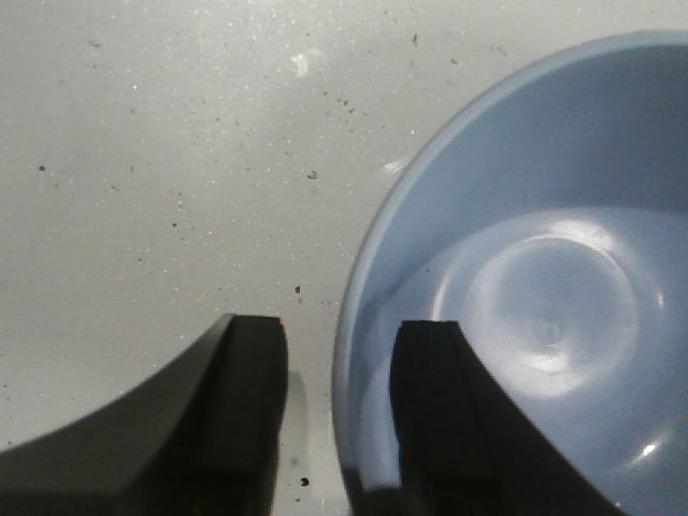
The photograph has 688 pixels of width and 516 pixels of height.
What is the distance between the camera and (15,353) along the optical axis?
15.1 centimetres

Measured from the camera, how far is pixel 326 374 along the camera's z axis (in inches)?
6.21

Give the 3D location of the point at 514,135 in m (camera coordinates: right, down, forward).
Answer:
(0.040, -0.023, 0.126)

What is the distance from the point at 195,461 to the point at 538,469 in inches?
1.87

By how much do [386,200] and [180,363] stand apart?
48mm

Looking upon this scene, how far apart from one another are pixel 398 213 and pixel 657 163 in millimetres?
82

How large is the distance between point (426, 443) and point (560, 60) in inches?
3.05

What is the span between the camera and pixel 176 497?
0.071 metres

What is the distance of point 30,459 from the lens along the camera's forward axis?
0.214ft

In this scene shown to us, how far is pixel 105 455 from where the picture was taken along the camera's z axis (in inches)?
2.61

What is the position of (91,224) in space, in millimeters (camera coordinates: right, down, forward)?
(-73, -3, 153)

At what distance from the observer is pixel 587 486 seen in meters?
0.070

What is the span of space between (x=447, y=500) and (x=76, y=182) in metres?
0.132

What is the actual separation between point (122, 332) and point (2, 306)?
3.4cm

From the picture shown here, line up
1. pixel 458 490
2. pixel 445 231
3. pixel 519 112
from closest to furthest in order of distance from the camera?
1. pixel 458 490
2. pixel 519 112
3. pixel 445 231

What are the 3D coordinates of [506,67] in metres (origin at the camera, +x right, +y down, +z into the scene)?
(0.049, -0.051, 0.162)

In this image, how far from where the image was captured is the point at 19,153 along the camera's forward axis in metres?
0.151

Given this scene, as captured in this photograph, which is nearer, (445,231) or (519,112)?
(519,112)

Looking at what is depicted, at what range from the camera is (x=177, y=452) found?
72 mm

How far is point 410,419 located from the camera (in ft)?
0.293

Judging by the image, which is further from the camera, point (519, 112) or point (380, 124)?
point (380, 124)

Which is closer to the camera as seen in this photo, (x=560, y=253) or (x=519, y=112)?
(x=519, y=112)

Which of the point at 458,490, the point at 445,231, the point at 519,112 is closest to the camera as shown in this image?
the point at 458,490
